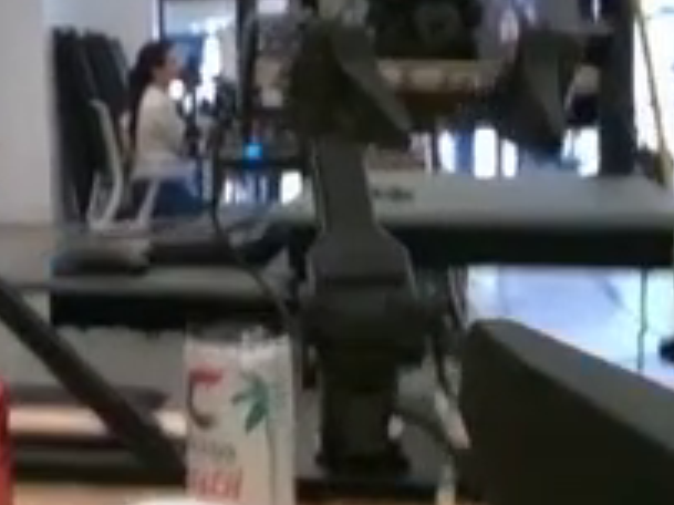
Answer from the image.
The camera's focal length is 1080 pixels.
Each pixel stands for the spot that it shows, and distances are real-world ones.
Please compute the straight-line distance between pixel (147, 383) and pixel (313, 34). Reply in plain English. 62.2 cm
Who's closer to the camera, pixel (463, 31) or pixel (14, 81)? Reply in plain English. Pixel (463, 31), it seems.
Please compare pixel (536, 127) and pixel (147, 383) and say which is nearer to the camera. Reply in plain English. Should be pixel (536, 127).
